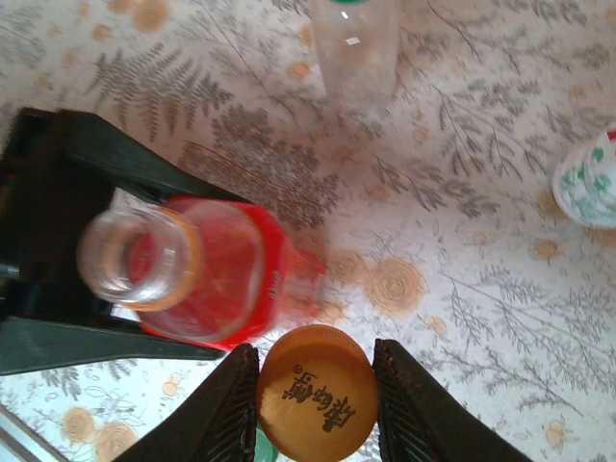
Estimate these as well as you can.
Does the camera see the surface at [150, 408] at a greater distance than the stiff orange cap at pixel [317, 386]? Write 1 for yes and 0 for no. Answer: 1
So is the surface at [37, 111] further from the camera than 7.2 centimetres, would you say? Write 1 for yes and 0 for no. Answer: 1
